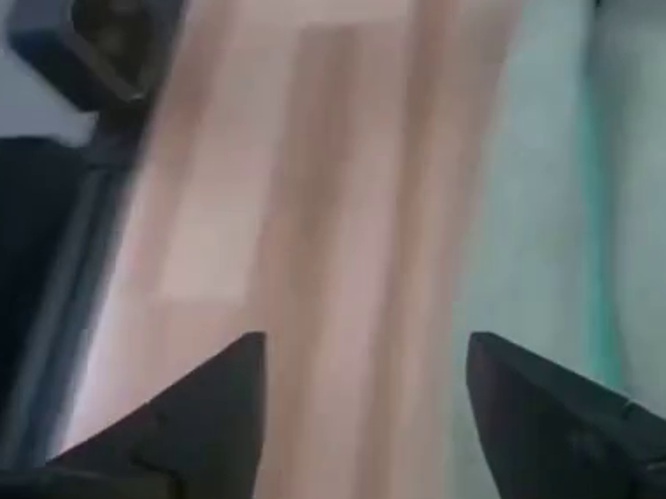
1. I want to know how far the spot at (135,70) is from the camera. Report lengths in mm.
211 millimetres
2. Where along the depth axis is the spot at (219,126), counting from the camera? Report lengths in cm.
21.0 centimetres
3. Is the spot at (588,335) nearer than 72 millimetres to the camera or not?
no
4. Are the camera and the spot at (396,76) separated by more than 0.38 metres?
no
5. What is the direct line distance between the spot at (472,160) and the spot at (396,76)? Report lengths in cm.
4.3 centimetres
